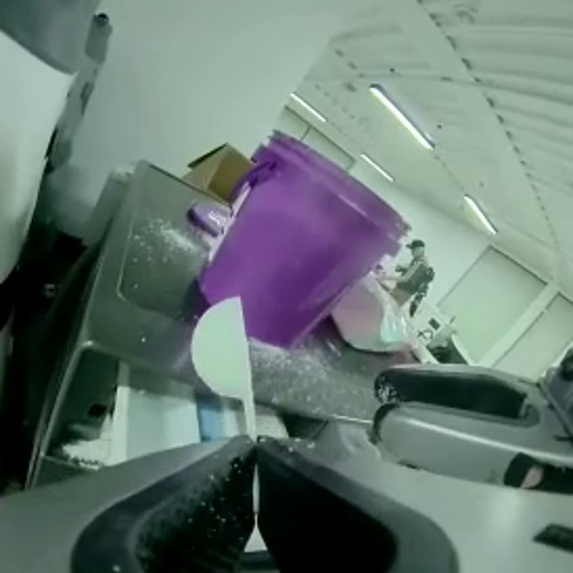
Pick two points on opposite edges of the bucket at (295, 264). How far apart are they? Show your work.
Real size ≈ 12.1 cm
Opposite edges: (235, 216), (355, 284)
Size in pixels = sqrt((355 - 235)^2 + (284 - 216)^2) = 138 px
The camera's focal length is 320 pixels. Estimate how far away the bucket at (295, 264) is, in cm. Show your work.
Distance = focal length * real size / size in pixels = 320 * 12.1 / 138 = 28.1 cm
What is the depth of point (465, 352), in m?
4.859
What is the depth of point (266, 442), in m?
0.108
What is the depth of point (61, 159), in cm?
100.7
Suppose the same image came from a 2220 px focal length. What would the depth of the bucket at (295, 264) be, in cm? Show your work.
Distance = focal length * real size / size in pixels = 2220 * 12.1 / 138 = 194.7 cm
